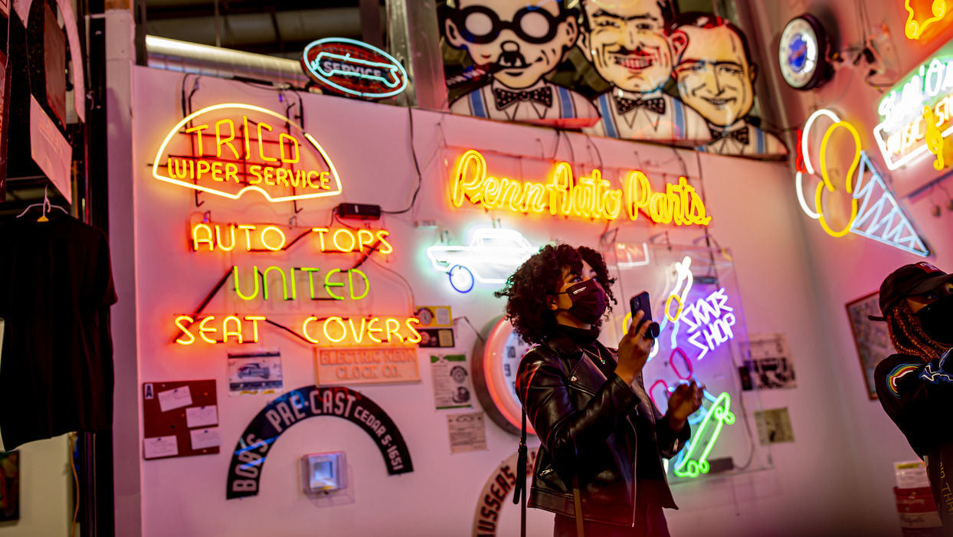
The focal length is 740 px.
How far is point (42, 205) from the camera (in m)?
3.557
